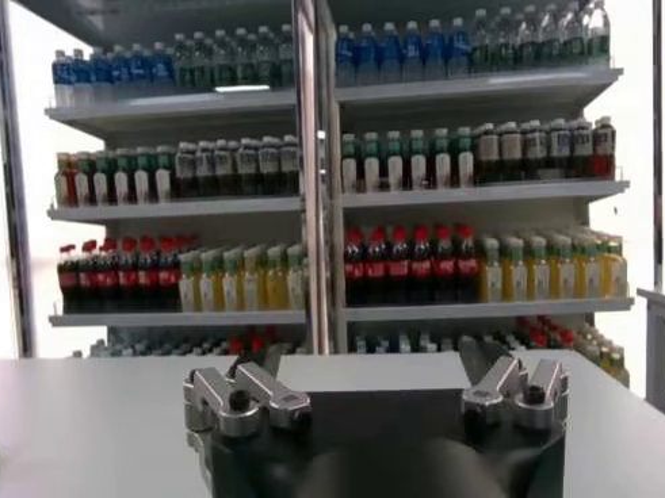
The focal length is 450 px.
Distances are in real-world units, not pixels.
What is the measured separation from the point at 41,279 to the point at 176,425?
219.2cm

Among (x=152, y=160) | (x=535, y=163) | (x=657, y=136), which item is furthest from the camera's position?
(x=152, y=160)

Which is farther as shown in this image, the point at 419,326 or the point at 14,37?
the point at 14,37

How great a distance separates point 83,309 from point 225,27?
113.4 centimetres

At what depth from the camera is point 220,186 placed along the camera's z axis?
4.928 ft

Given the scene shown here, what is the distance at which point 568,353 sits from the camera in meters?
0.633

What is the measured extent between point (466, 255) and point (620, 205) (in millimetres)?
816

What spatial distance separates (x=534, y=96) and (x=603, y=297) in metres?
0.687

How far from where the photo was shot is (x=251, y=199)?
1.436m

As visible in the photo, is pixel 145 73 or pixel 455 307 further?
pixel 145 73

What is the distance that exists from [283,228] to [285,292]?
396 mm

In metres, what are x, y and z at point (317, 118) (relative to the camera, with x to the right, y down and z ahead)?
(-0.041, -0.376, 1.304)

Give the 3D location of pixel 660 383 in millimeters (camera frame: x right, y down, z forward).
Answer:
(847, 348, 1094)

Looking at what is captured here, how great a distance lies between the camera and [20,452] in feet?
1.440

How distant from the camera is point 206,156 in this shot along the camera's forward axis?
1.485 metres

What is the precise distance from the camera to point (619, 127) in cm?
170.1

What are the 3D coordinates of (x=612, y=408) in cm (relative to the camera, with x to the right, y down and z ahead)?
(29.4, 16.7, 44.7)

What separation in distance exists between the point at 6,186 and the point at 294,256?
161.2 centimetres

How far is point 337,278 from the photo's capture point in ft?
4.636

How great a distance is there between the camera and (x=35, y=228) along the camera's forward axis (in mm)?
2263

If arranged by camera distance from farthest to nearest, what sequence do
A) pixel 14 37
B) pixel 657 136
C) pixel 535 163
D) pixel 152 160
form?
pixel 14 37 > pixel 152 160 > pixel 535 163 > pixel 657 136

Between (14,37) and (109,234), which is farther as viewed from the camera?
(14,37)

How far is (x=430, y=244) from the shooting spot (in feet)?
4.620
